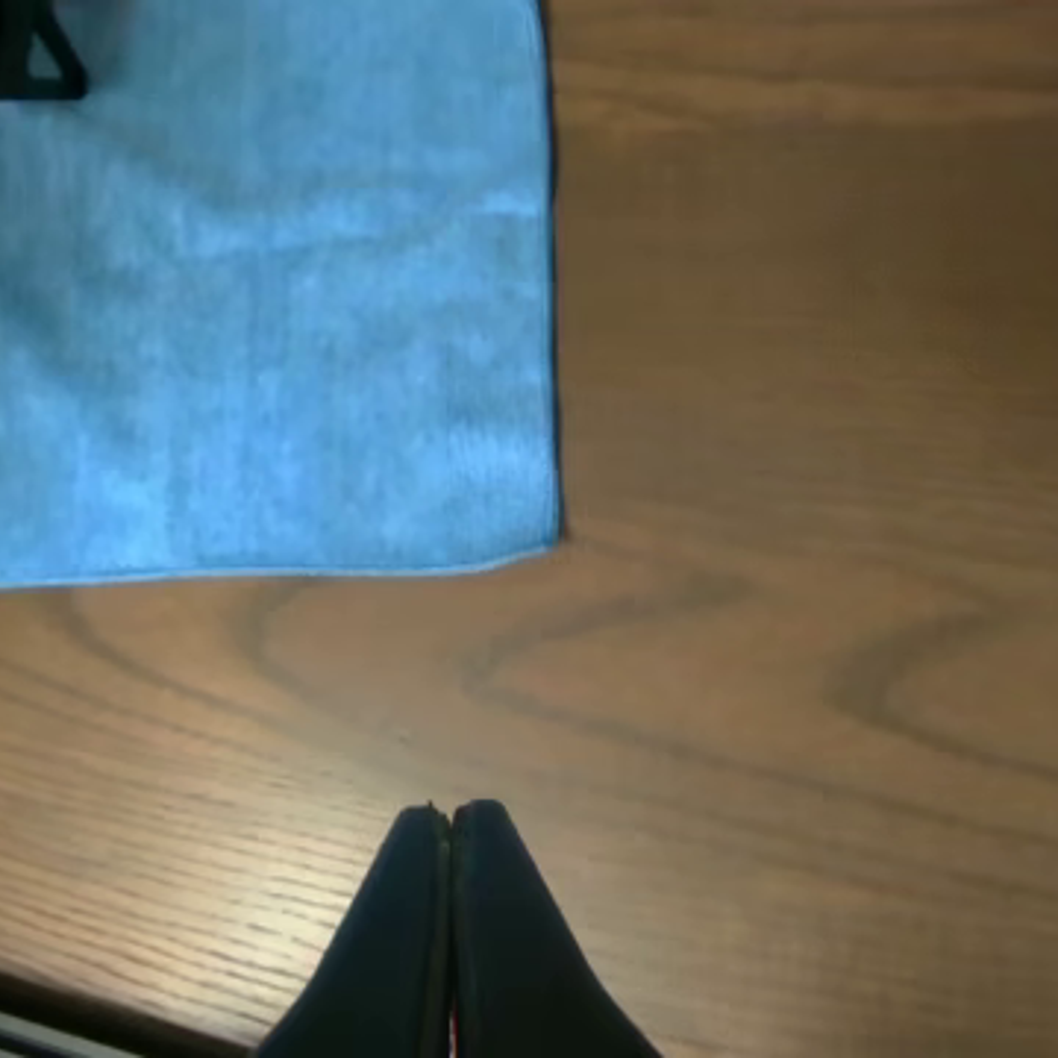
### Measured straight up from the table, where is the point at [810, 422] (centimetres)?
0.0 cm.

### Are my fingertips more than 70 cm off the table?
No.

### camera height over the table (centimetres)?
36.2 cm.

